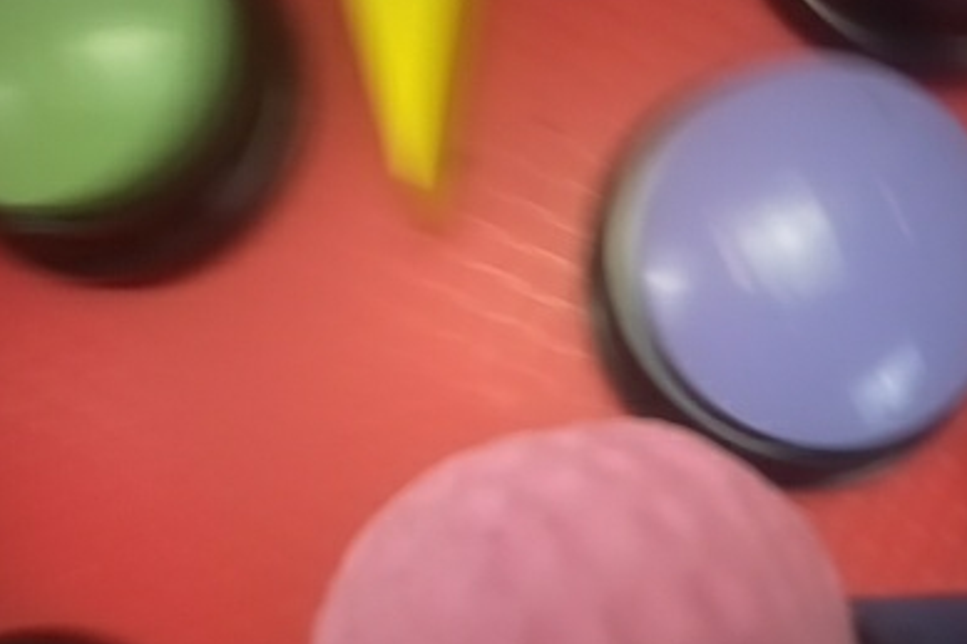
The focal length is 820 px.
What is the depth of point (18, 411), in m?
0.177
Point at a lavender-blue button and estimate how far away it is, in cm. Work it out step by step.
Pixel: (811, 259)
Opposite edges: (672, 120), (955, 403)
Size in pixels = √((955 - 672)² + (403 - 120)²) = 400 px
Physical size ≈ 7.3 cm
Depth = focal length × physical size / size in pixels = 820 × 7.3 / 400 = 15.0 cm
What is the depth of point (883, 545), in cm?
18.2
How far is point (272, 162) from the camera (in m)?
0.173
